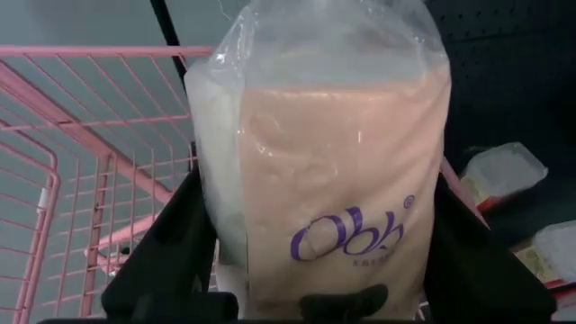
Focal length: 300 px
the surface at (x=548, y=56) depth estimate: 46 cm
range to the surface at (x=491, y=58): 43 cm
Euclidean the surface at (x=548, y=56)–the surface at (x=463, y=93): 13 cm
